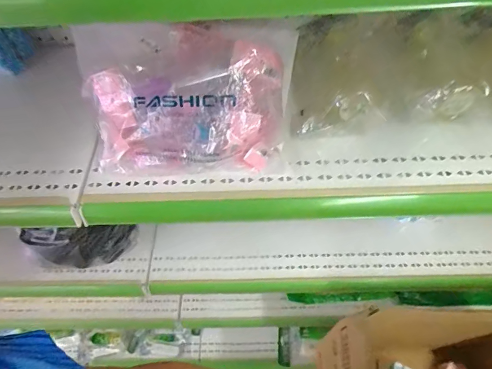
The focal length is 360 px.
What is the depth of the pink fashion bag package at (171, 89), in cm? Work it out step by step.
Endpoints: (81, 91), (288, 91)
Real span ≈ 25.6 cm
Span in pixels = 288 - 81 = 207 px
Depth = focal length × real span / span in pixels = 360 × 25.6 / 207 = 44.5 cm
